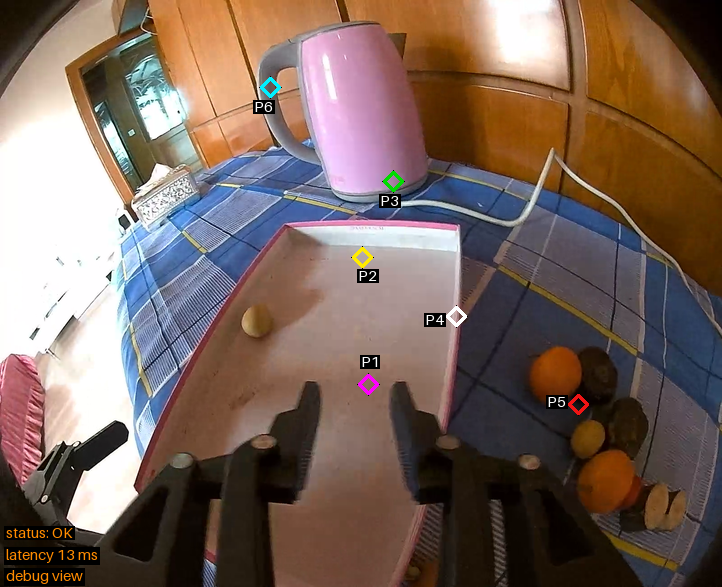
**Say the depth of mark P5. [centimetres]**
14.1 cm

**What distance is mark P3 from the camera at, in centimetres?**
31.0 cm

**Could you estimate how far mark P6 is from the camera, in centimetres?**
24.4 cm

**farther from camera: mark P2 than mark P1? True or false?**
true

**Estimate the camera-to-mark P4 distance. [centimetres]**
16.7 cm

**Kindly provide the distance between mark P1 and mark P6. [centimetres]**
35.0 cm

